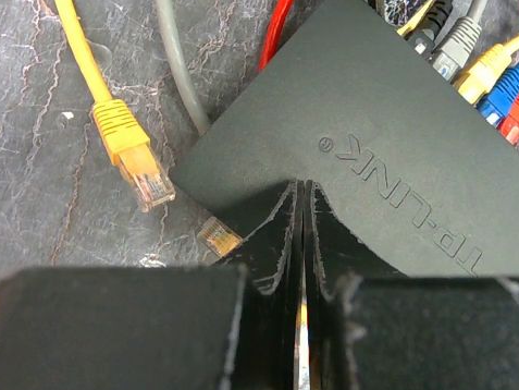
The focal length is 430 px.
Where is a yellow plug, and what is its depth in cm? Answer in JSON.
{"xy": [478, 78], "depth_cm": 18.3}
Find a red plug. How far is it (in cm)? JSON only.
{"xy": [518, 119], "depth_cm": 19.1}
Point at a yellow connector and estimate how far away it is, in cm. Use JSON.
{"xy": [126, 143], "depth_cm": 14.1}
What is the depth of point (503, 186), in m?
0.175
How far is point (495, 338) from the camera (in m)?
0.031
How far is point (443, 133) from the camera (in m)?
0.169
